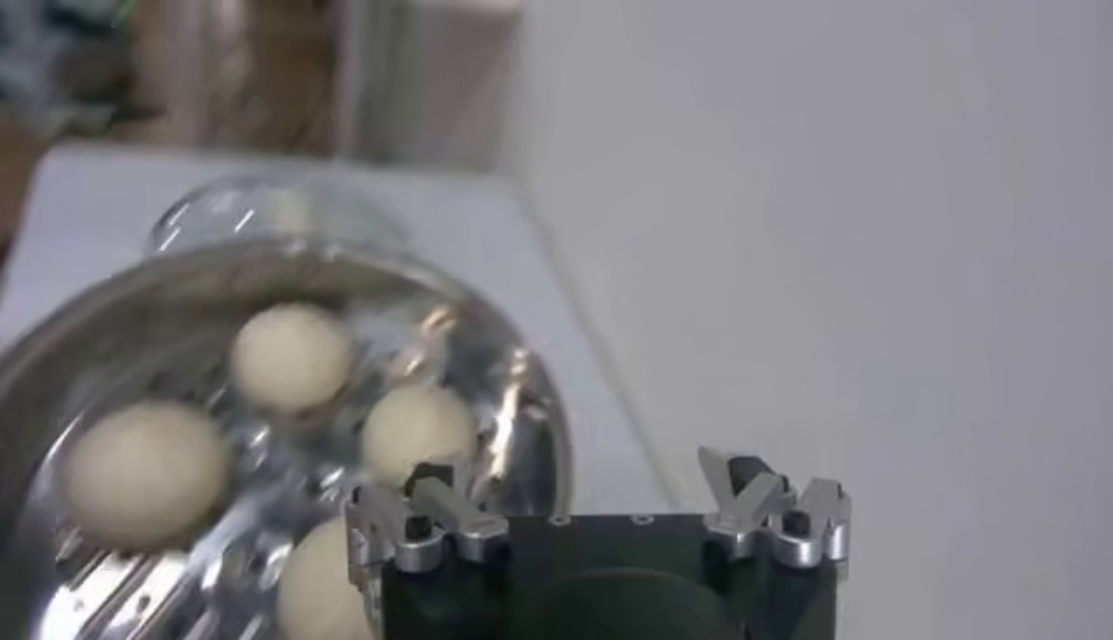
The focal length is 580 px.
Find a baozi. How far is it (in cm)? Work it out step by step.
Location: (293, 352)
Edges: (268, 310), (316, 405)
Apparent size = sqrt((316 - 268)^2 + (405 - 310)^2) = 106 px
Actual size: about 7.2 cm
Depth = focal length * actual size / apparent size = 580 * 7.2 / 106 = 39.4 cm
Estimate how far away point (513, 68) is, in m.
0.936
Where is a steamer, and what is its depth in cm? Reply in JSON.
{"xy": [524, 418], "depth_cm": 38.3}
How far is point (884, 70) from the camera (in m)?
0.410
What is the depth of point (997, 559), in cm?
34.3
